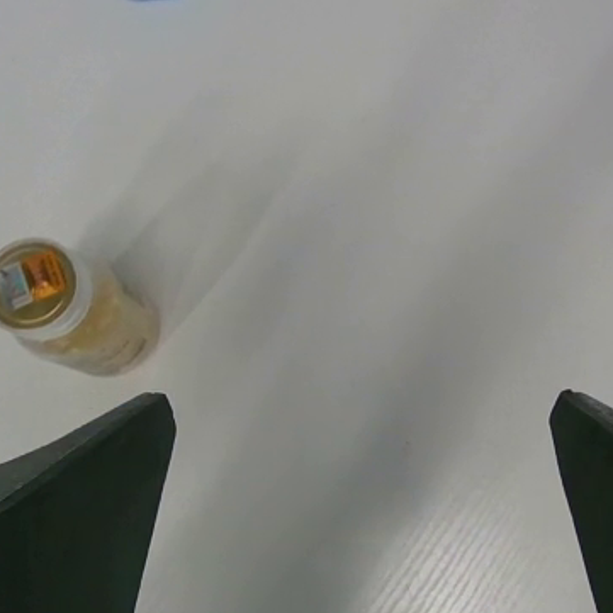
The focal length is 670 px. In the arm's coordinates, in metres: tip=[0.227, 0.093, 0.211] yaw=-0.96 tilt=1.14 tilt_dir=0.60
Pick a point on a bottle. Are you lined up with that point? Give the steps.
Bottle: at (65, 308)
Where the gripper would land if it went straight down: (357, 458)
Gap right in the image ≈ -0.115 m
Gap up in the image ≈ 0.054 m
Image right, in the arm's axes = (cos(yaw), sin(yaw)) = (cos(-0.96), sin(-0.96)) = (0.574, -0.819)
Image up, in the arm's axes = (-sin(yaw), cos(yaw)) = (0.819, 0.574)
Move = gap right × image right + gap up × image up = -0.115 × (0.574, -0.819) + 0.054 × (0.819, 0.574) = (-0.022, 0.125) m
Goal = tip + move = (0.227, 0.093) + (-0.022, 0.125) = (0.205, 0.218) m
Distance to move = √((-0.022)² + 0.125²) = 0.127 m
Lined up (within 0.02 m)? 0.127 ≥ 0.02, so no
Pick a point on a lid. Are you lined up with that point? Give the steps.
Lid: at (28, 284)
Where the gripper would land if it went straight down: (357, 458)
Gap right in the image ≈ -0.130 m
Gap up in the image ≈ 0.063 m
Image right, in the arm's axes = (cos(yaw), sin(yaw)) = (cos(-0.96), sin(-0.96)) = (0.574, -0.819)
Image up, in the arm's axes = (-sin(yaw), cos(yaw)) = (0.819, 0.574)
Move = gap right × image right + gap up × image up = -0.130 × (0.574, -0.819) + 0.063 × (0.819, 0.574) = (-0.023, 0.143) m
Goal = tip + move = (0.227, 0.093) + (-0.023, 0.143) = (0.204, 0.236) m
Distance to move = √((-0.023)² + 0.143²) = 0.145 m
Lined up (within 0.02 m)? 0.145 ≥ 0.02, so no
